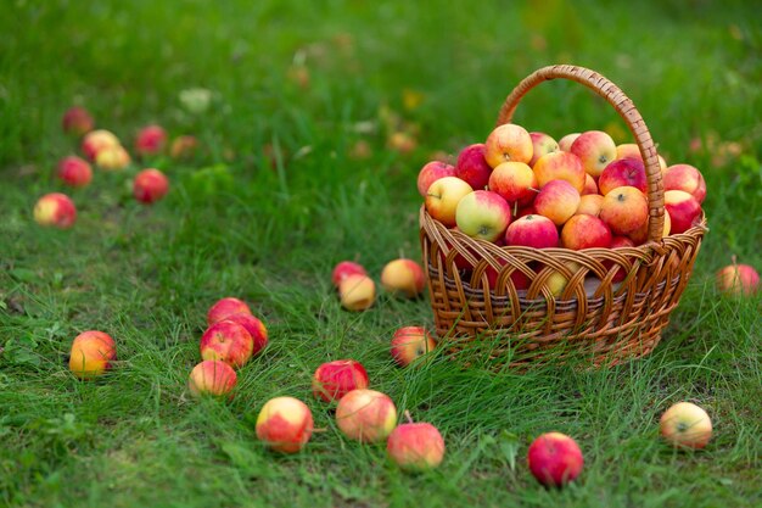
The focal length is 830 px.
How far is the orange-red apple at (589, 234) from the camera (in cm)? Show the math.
Edge pixels: (560, 234), (612, 234)
Physical size ≈ 14.5 cm
Apparent size = 612 - 560 = 52 px
Distance = focal length * physical size / apparent size = 830 * 14.5 / 52 = 231.4 cm
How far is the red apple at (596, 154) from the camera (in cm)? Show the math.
Edge pixels: (613, 140), (585, 169)
Physical size ≈ 12.7 cm
Apparent size = sqrt((613 - 585)^2 + (169 - 140)^2) = 40 px
Distance = focal length * physical size / apparent size = 830 * 12.7 / 40 = 263.5 cm
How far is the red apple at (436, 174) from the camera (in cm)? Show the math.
Edge pixels: (418, 191), (453, 165)
Physical size ≈ 13.7 cm
Apparent size = sqrt((453 - 418)^2 + (191 - 165)^2) = 44 px
Distance = focal length * physical size / apparent size = 830 * 13.7 / 44 = 258.4 cm
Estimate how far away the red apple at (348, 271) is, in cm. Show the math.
Edge pixels: (331, 282), (364, 268)
Physical size ≈ 13.4 cm
Apparent size = sqrt((364 - 331)^2 + (282 - 268)^2) = 36 px
Distance = focal length * physical size / apparent size = 830 * 13.4 / 36 = 308.9 cm
